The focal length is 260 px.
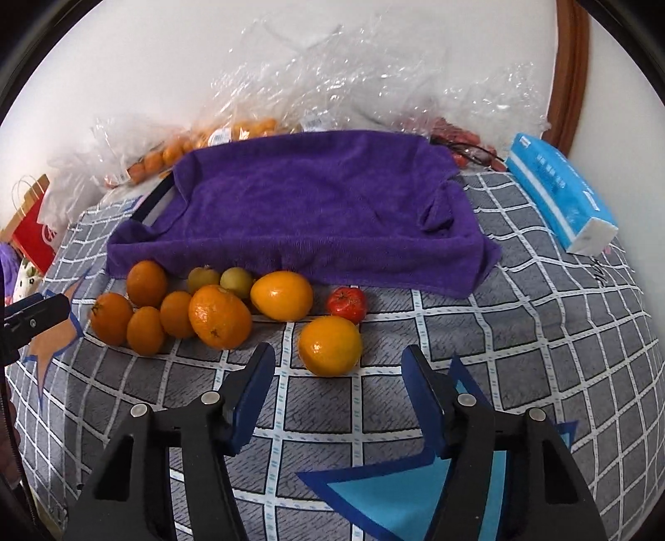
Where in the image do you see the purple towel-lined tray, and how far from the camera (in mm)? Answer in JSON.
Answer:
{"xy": [324, 207], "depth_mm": 228}

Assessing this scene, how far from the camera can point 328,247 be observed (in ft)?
0.513

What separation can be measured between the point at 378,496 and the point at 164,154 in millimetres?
537

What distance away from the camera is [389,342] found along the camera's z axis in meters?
0.149

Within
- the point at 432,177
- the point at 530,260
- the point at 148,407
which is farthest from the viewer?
the point at 432,177

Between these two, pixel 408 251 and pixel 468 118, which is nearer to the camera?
pixel 408 251

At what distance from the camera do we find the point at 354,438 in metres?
0.117

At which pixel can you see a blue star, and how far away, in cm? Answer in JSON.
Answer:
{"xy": [398, 495], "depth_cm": 9.1}

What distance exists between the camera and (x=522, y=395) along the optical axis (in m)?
0.115

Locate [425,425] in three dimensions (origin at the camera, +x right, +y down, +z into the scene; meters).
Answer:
(0.031, 0.050, 0.077)

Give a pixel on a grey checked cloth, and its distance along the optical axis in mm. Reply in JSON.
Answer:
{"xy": [519, 316], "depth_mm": 145}

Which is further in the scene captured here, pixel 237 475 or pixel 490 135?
pixel 490 135

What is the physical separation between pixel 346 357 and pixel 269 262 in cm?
8.2

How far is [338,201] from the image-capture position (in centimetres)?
23.1

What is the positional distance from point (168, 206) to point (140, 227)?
0.177 ft

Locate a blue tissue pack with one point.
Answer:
(557, 195)

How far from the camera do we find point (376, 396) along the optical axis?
0.131m

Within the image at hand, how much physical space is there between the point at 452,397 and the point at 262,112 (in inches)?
17.16

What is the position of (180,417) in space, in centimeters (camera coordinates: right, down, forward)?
(-5.0, 4.2, 6.2)

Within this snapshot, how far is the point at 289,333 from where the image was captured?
0.517 ft

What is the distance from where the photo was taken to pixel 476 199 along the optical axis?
235 mm
